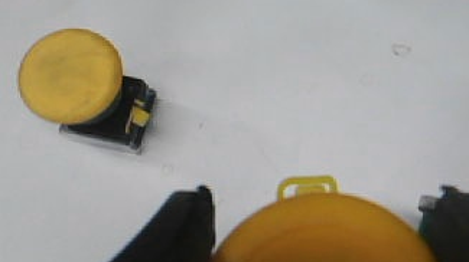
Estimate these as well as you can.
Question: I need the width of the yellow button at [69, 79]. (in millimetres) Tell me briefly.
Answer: The breadth of the yellow button at [69, 79] is about 37 millimetres.

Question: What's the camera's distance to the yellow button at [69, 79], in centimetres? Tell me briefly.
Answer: Along the camera's viewing axis, the yellow button at [69, 79] is 26.4 centimetres out.

